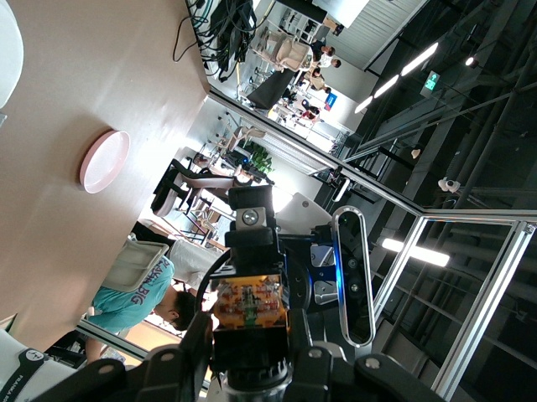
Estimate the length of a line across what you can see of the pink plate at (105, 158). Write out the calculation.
Real size ≈ 18.2 cm
Edges: (86, 190), (121, 131)
Size in pixels = sqrt((121 - 86)^2 + (190 - 131)^2) = 69 px
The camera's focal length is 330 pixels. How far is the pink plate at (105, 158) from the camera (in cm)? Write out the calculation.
Depth = focal length * real size / size in pixels = 330 * 18.2 / 69 = 87.0 cm
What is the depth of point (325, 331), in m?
0.265
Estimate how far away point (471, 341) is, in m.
0.915
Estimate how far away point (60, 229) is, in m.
0.856
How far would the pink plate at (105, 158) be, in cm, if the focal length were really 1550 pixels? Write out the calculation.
Depth = focal length * real size / size in pixels = 1550 * 18.2 / 69 = 408.8 cm
